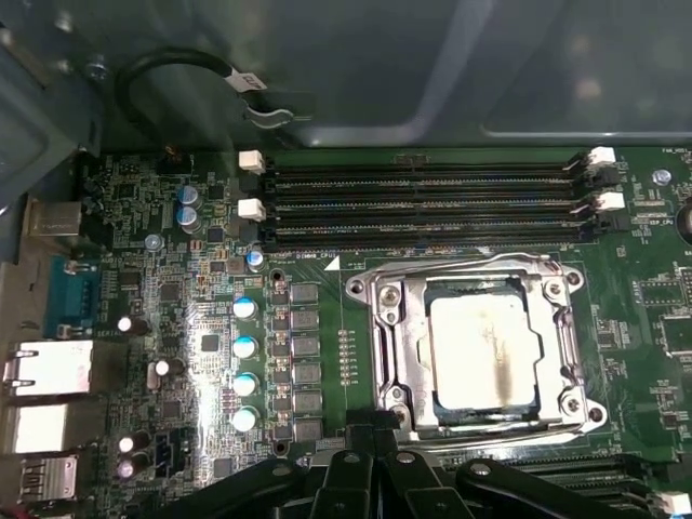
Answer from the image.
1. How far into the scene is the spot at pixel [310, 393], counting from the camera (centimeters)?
It's 16.2 cm away.
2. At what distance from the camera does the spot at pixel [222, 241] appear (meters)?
Roughly 0.179 m.
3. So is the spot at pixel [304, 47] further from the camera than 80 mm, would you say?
Yes
